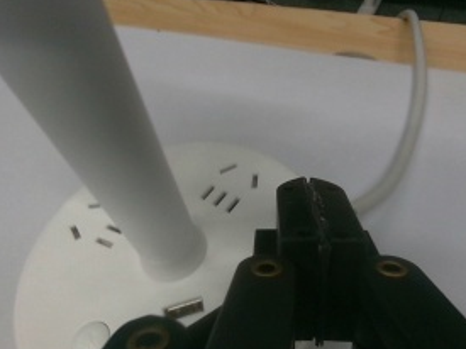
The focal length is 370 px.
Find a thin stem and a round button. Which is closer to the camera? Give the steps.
Thin stem: at (105, 116), depth ~ 7.6 cm
Round button: at (94, 337), depth ~ 11.8 cm
Compare the depths: 7.6 < 11.8
Answer: thin stem
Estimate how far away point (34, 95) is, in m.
0.07
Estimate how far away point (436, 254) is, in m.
0.16
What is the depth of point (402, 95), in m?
0.23
